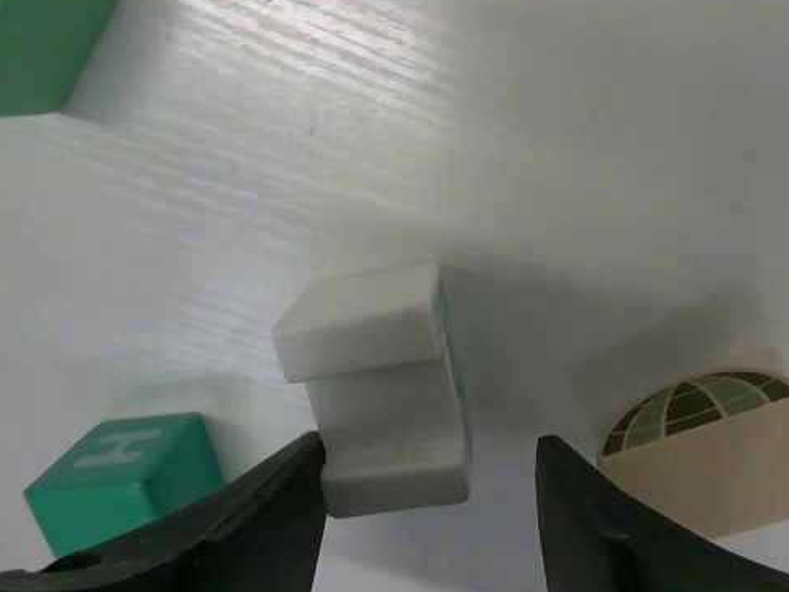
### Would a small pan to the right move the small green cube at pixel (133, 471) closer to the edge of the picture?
yes

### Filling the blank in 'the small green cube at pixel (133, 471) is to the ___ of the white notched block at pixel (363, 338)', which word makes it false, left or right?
right

